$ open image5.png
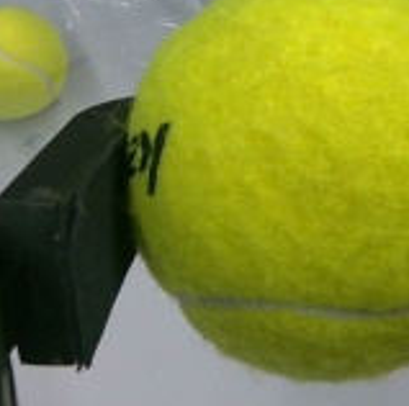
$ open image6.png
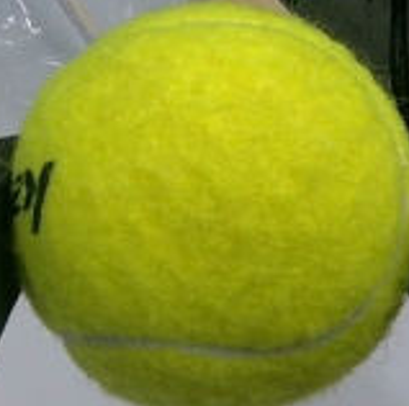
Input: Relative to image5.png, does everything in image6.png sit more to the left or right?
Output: left
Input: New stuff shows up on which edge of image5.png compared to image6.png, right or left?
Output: left
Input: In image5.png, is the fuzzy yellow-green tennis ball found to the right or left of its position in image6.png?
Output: right
